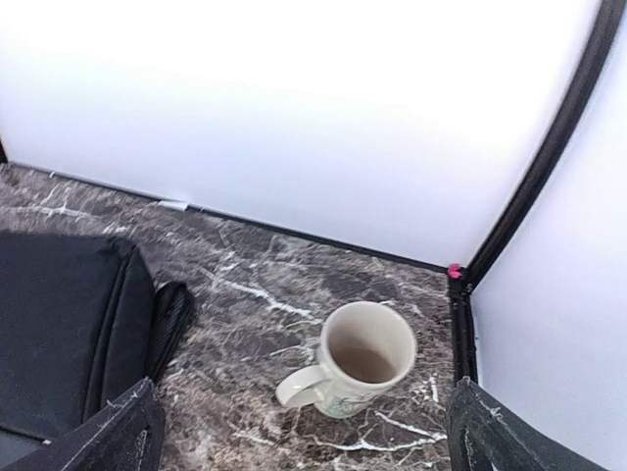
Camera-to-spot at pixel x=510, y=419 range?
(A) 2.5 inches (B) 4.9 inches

(A)

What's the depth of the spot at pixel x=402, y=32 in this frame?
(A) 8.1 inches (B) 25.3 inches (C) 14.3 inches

(C)

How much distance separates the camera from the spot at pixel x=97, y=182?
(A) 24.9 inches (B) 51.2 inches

(A)

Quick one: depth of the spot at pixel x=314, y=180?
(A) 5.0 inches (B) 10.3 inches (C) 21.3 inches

(C)

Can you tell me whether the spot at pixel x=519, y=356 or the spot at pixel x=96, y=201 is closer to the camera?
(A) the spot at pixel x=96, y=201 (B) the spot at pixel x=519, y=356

(B)

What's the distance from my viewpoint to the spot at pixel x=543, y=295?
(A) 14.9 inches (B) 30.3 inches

(A)

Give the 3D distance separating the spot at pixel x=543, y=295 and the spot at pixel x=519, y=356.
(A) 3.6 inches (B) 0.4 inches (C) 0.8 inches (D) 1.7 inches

(A)

